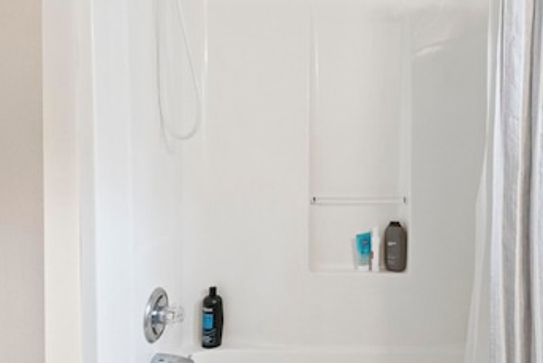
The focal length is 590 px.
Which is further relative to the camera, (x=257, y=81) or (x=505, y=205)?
(x=257, y=81)

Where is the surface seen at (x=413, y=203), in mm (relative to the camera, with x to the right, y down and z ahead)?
(567, 89, 2297)

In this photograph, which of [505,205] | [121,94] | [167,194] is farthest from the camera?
[167,194]

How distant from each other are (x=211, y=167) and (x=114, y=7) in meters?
0.87

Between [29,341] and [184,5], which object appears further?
[184,5]

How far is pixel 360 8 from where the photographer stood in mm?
2297

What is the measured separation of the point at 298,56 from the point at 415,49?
469mm

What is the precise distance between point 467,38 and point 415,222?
2.49 feet

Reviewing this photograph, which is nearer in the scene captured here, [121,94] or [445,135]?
[121,94]

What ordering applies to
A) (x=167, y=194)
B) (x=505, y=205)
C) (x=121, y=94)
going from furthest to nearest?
(x=167, y=194), (x=121, y=94), (x=505, y=205)

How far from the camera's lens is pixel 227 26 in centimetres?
238

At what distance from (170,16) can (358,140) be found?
86cm

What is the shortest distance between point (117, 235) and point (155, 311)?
15.7 inches

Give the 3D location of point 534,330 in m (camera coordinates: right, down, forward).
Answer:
(0.64, 0.36, 1.38)

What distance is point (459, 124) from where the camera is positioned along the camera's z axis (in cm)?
225

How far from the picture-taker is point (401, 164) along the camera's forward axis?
2.34 metres

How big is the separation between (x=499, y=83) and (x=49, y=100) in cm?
107

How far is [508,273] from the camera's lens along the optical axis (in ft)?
4.62

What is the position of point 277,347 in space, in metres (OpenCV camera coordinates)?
(0.03, 0.66, 2.41)

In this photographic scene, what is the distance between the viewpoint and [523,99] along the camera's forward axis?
1.38 m

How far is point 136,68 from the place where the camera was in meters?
1.90

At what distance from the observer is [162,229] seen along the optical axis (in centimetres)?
218

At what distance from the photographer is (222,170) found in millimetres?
2428
